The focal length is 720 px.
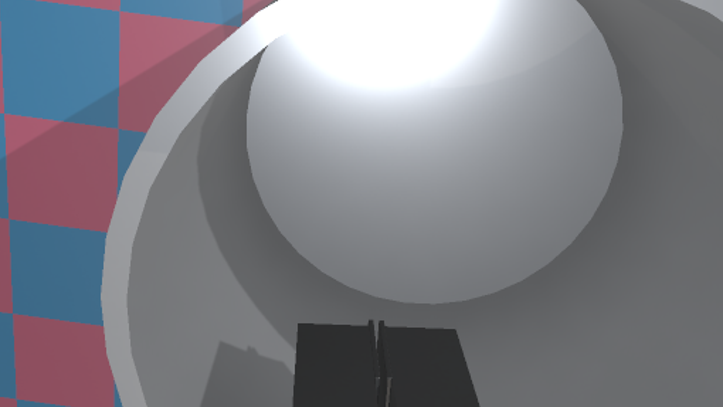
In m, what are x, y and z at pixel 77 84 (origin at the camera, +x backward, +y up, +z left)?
(-0.159, 0.027, 0.064)

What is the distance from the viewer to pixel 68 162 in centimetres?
16.6

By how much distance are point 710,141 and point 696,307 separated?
0.087 feet

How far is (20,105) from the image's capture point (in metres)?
0.161

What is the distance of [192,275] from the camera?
0.110 meters

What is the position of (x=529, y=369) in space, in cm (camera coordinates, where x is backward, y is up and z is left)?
(-14.2, -3.2, -3.3)

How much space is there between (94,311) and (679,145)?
14.0 cm

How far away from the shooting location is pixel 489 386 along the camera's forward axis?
0.141 metres

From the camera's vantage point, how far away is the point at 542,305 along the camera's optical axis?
0.157 meters

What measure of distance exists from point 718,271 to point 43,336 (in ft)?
0.514

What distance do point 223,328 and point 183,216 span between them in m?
0.022

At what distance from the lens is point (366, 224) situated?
166mm

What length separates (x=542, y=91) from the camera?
0.154 meters

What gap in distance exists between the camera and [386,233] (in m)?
0.167

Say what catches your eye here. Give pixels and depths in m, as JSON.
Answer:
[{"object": "mug", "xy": [469, 197], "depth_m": 0.163}]
